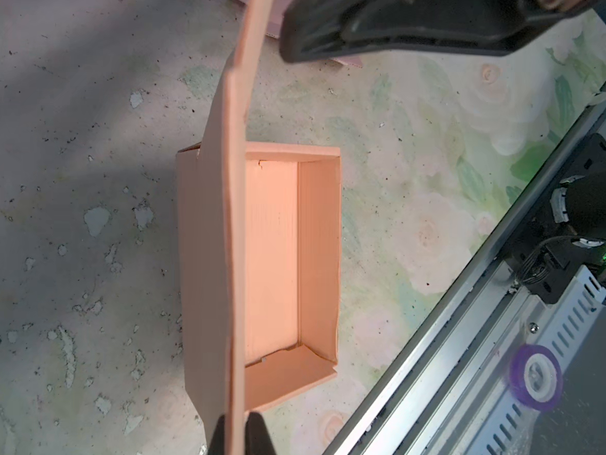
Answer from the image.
**Estimate depth: the point at (70, 439).**
8.5 inches

**The point at (67, 440) — depth?**
8.4 inches

**How far is the point at (429, 237) from me, looking through this camera?**
14.4 inches

**quick check: the point at (7, 123) or the point at (459, 129) closer to cam?**
the point at (7, 123)

